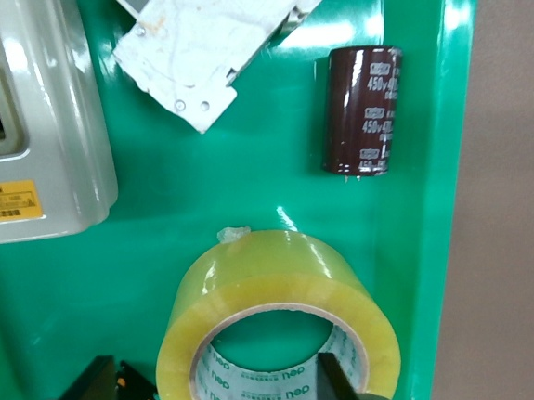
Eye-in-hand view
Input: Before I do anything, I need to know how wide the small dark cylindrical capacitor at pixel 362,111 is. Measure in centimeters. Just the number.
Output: 2.6
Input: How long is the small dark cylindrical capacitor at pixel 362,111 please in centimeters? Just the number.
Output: 5.1
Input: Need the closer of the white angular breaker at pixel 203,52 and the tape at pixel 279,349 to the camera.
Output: white angular breaker
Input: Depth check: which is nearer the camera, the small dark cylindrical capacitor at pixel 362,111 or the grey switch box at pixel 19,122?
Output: grey switch box
